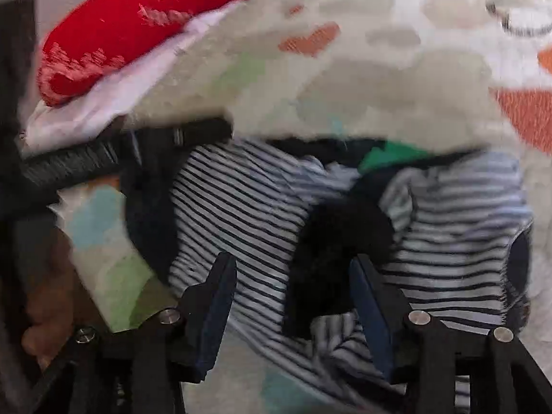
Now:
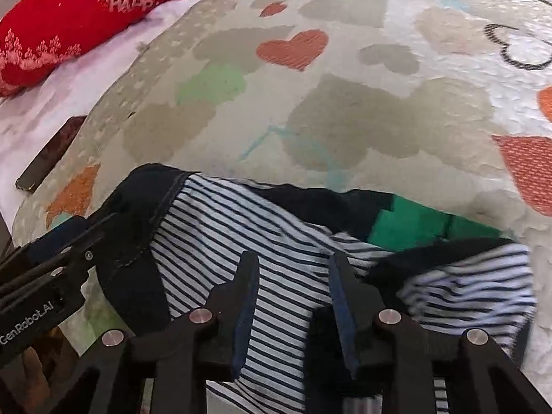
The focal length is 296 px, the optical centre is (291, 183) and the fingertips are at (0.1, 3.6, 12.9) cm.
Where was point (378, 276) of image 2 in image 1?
[362, 190]
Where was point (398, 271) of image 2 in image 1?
[380, 181]
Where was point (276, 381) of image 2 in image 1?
[262, 302]
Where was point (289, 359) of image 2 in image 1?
[276, 283]
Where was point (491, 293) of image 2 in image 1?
[477, 201]
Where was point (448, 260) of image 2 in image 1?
[428, 166]
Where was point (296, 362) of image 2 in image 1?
[281, 286]
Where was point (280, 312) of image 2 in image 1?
[274, 239]
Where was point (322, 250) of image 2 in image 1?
[315, 182]
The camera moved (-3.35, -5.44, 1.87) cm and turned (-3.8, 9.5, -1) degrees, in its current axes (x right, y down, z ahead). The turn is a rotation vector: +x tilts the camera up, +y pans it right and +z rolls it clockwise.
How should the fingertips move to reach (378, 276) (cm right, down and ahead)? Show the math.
Match in image 1: (362, 190)
Lens distortion: small
Corrected for the turn = (362, 190) rotated by (3.8, -9.5, 1) degrees = (312, 171)
Shift in y = 171 - 276 = -105 px
Pixels from centre = 171 - 183 = -12 px
Depth = (focal length · move down - pixels from centre · move ahead) / shift = (296 · (-5.44) - (-12) · 1.87) / (-105) = (-1610.24 - (-22.44)) / (-105) = -1587.8 / (-105) = 15.1 cm
Right of the camera ≈ 4.8 cm
Down from the camera ≈ 5.1 cm
Offset = (right, down, depth) - fingertips = (4.8, 5.1, 15.1) - (0.1, 3.6, 12.9) = (4.7, 1.5, 2.2) cm
Would the fingertips close on that exact spot? no
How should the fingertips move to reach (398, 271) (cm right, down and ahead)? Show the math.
Match in image 1: (380, 181)
Lens distortion: large, but it mostly cancels out here
Corrected for the turn = (380, 181) rotated by (3.8, -9.5, 1) degrees = (329, 163)
Shift in y = 163 - 271 = -108 px
Pixels from centre = 163 - 183 = -20 px
Depth = (focal length · move down - pixels from centre · move ahead) / shift = (296 · (-5.44) - (-20) · 1.87) / (-108) = (-1610.24 - (-37.4)) / (-108) = -1572.84 / (-108) = 14.6 cm
Right of the camera ≈ 5.7 cm
Down from the camera ≈ 4.6 cm
Offset = (right, down, depth) - fingertips = (5.7, 4.6, 14.6) - (0.1, 3.6, 12.9) = (5.6, 1.0, 1.7) cm
Would the fingertips close on that exact spot? no
